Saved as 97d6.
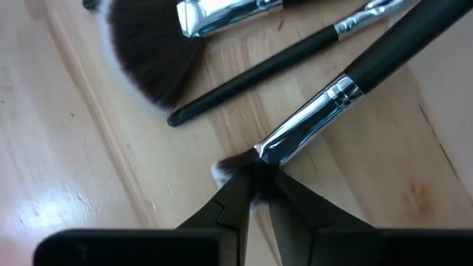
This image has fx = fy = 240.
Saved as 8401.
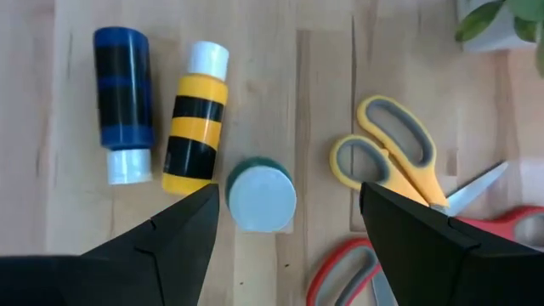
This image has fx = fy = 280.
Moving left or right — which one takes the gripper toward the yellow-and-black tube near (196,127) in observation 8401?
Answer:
Left
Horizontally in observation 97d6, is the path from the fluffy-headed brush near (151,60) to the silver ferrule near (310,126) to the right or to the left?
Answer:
Right
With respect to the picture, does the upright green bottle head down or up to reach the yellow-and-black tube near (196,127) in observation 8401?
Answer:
Up
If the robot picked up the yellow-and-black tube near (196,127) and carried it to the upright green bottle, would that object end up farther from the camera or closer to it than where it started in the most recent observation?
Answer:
Closer
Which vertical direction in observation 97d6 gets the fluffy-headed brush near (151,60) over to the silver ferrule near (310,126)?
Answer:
Down
